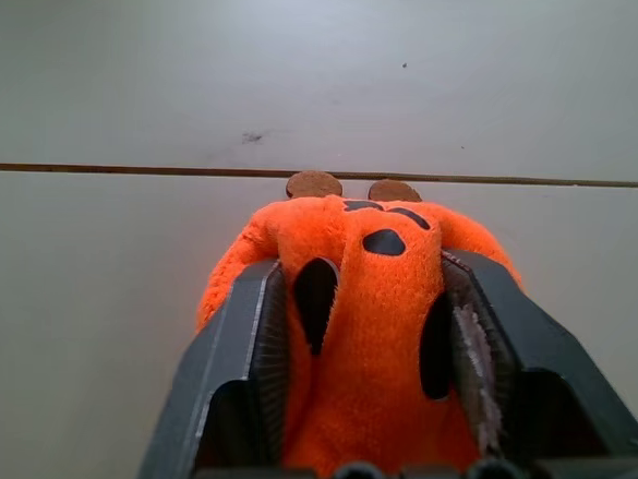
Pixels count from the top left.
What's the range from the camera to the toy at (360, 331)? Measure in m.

0.080 metres

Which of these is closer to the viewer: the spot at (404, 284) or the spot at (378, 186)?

the spot at (404, 284)

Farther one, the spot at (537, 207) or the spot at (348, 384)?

the spot at (537, 207)

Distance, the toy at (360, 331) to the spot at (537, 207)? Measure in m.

0.092 metres

